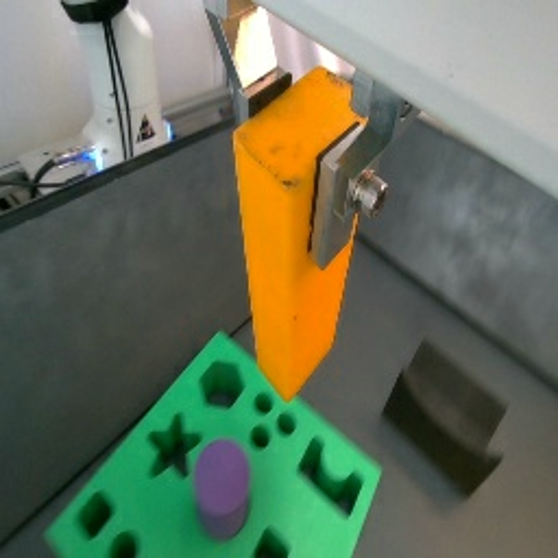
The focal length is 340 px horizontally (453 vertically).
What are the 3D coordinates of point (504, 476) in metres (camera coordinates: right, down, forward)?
(0.291, 0.183, 0.424)

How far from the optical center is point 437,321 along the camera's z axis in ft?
1.852

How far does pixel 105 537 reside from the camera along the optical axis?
0.992ft

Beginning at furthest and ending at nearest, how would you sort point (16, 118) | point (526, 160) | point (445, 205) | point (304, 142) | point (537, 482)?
point (16, 118), point (445, 205), point (537, 482), point (304, 142), point (526, 160)

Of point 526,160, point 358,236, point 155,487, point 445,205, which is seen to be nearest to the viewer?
point 526,160

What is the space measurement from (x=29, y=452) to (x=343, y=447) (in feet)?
1.076

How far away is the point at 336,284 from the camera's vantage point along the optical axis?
7.24 inches

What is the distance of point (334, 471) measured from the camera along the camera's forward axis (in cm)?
35.6

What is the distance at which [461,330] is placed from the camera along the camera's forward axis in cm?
56.0

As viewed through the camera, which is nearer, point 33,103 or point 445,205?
point 445,205

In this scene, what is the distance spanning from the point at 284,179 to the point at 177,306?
367mm

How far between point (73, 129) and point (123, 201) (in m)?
0.551

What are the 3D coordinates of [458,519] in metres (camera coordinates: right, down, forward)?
(0.215, 0.206, 0.389)

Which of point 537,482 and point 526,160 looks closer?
point 526,160

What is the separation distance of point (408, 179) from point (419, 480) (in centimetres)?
40.2

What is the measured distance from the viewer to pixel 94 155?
613 millimetres

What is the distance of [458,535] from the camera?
38.0cm

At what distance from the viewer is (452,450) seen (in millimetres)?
394

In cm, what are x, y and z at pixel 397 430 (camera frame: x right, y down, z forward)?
(16.5, 14.7, 44.6)

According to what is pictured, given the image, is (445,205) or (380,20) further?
(445,205)

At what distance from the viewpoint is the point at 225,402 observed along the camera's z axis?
0.443 metres

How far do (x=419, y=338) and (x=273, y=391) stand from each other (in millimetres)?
271

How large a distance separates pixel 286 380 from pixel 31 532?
32.1 cm
